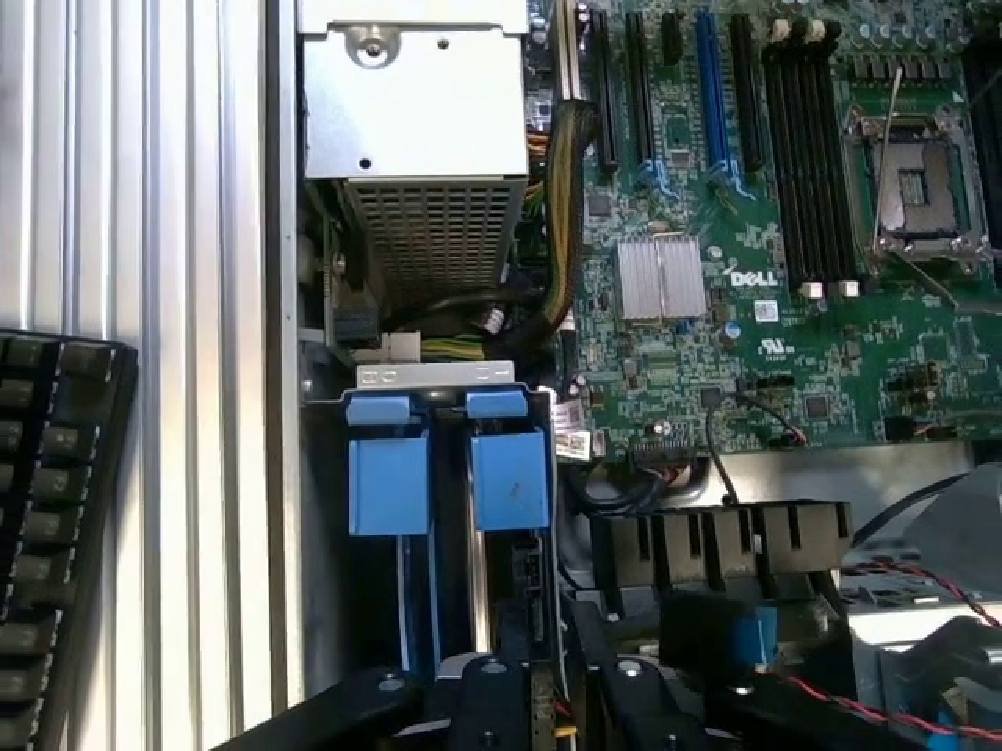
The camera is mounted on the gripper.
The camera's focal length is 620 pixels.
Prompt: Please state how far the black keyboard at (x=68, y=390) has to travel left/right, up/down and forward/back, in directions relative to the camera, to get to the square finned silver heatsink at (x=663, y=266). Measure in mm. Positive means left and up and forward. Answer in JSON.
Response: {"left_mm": -288, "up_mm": 63, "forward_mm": 25}

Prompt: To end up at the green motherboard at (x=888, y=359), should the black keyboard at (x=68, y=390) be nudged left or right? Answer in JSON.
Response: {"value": "right"}

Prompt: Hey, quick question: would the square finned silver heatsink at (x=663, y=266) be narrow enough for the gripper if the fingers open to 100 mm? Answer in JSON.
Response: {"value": true}

